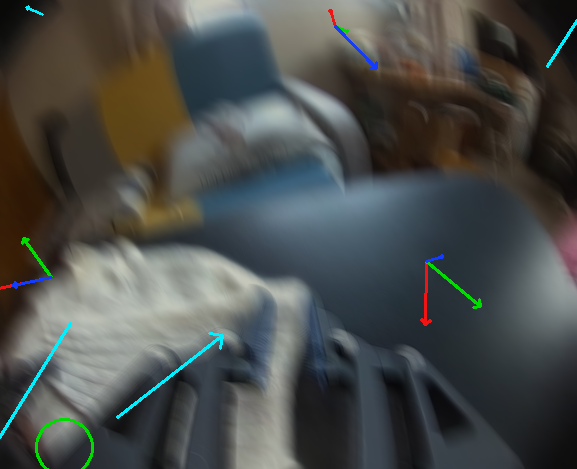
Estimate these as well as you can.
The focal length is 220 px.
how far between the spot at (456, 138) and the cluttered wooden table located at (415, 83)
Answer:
about 429 millimetres
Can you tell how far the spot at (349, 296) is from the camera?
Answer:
about 149 millimetres
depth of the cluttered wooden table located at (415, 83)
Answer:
about 520 millimetres
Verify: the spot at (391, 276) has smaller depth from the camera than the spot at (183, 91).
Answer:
yes
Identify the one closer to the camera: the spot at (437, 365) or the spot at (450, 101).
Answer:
the spot at (437, 365)
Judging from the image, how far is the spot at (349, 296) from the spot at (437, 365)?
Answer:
about 82 millimetres
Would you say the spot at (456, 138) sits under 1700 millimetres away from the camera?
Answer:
yes
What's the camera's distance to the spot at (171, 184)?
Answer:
about 607 millimetres
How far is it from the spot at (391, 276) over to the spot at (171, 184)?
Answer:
about 659 millimetres
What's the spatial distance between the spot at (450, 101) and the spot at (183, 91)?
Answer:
about 1179 millimetres
